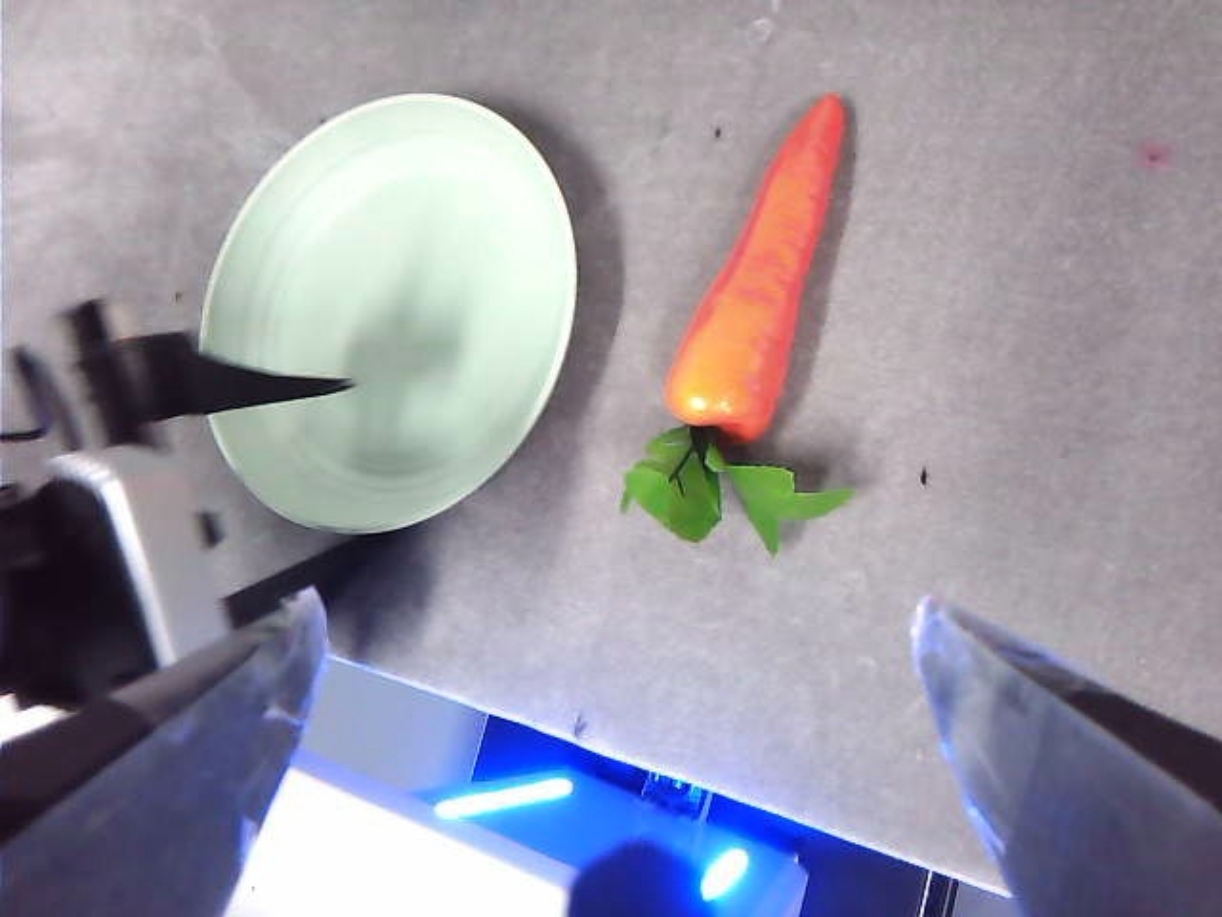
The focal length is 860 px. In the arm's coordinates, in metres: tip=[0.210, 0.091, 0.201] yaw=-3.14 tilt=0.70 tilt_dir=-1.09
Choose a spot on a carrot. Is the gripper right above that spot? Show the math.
Carrot: pixel (732, 362)
Spot straight below the gripper: (815, 647)
Gap right in the image ≈ -0.019 m
Gap up in the image ≈ 0.096 m
Image right, in the arm's axes = (cos(yaw), sin(yaw)) = (cos(-3.14), sin(-3.14)) = (-1.000, -0.002)
Image up, in the arm's axes = (-sin(yaw), cos(yaw)) = (0.002, -1.000)
Move = gap right * image right + gap up * image up = -0.019 * (-1.000, -0.002) + 0.096 * (0.002, -1.000) = (0.019, -0.096) m
Goal = tip + move = (0.210, 0.091) + (0.019, -0.096) = (0.229, -0.005) m
Distance to move = sqrt(0.019^2 + (-0.096)^2) = 0.098 m
Lined up (within 0.02 m)? 0.098 >= 0.02, so no
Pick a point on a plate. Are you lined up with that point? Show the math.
Plate: pixel (396, 258)
Spot straight below the gripper: (815, 647)
Gap right in the image ≈ -0.189 m
Gap up in the image ≈ 0.178 m
Image right, in the arm's axes = (cos(yaw), sin(yaw)) = (cos(-3.14), sin(-3.14)) = (-1.000, -0.002)
Image up, in the arm's axes = (-sin(yaw), cos(yaw)) = (0.002, -1.000)
Move = gap right * image right + gap up * image up = -0.189 * (-1.000, -0.002) + 0.178 * (0.002, -1.000) = (0.189, -0.178) m
Goal = tip + move = (0.210, 0.091) + (0.189, -0.178) = (0.399, -0.087) m
Distance to move = sqrt(0.189^2 + (-0.178)^2) = 0.260 m
Lined up (within 0.02 m)? 0.260 >= 0.02, so no
